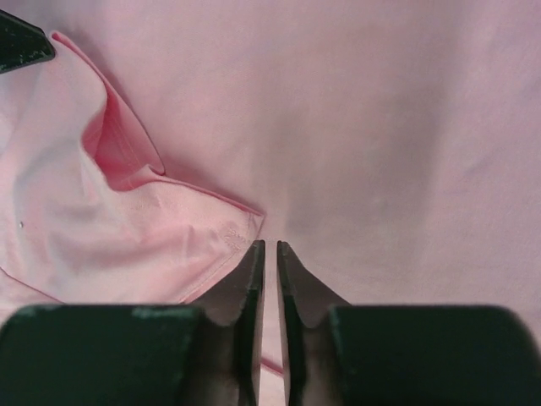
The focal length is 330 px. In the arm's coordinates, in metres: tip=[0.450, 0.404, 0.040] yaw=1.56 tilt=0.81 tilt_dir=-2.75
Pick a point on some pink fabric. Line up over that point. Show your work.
Pink fabric: at (373, 123)
Where the gripper would land: (286, 239)
Offset right in the image ≈ 0.041 m
Offset up in the image ≈ 0.055 m
Image right, in the arm's axes = (cos(yaw), sin(yaw)) = (cos(1.56), sin(1.56)) = (0.011, 1.000)
Image up, in the arm's axes = (-sin(yaw), cos(yaw)) = (-1.000, 0.011)
Move = offset right × image right + offset up × image up = 0.041 × (0.011, 1.000) + 0.055 × (-1.000, 0.011) = (-0.055, 0.042) m
Goal = tip + move = (0.450, 0.404) + (-0.055, 0.042) = (0.395, 0.446) m
Distance to move = √((-0.055)² + 0.042²) = 0.069 m
Already lined up (within 0.02 m)? 0.069 ≥ 0.02, so no
